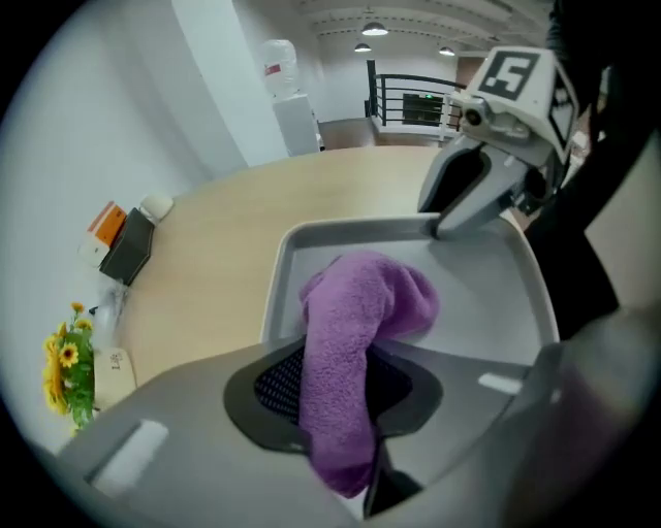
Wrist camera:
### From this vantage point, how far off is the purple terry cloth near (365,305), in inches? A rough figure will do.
4 in

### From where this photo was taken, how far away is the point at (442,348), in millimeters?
94 mm

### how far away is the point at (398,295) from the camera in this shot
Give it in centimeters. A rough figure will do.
11 cm

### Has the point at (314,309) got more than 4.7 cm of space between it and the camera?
Yes

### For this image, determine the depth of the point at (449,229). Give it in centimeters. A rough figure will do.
12 cm

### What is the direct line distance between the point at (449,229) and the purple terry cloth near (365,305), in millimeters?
103 mm

